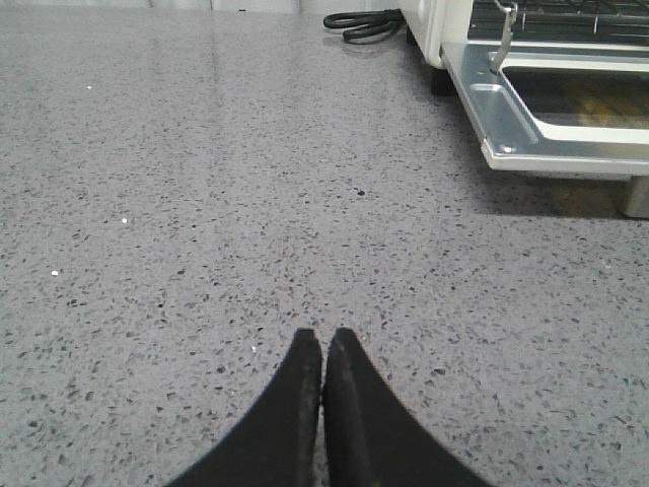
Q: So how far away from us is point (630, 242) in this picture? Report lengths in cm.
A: 23.2 cm
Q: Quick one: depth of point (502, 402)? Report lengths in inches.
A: 6.3 in
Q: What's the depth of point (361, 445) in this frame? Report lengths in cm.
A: 6.9 cm
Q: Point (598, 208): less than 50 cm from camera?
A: Yes
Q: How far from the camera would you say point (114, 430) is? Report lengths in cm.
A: 15.0 cm
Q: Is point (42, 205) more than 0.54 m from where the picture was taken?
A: No
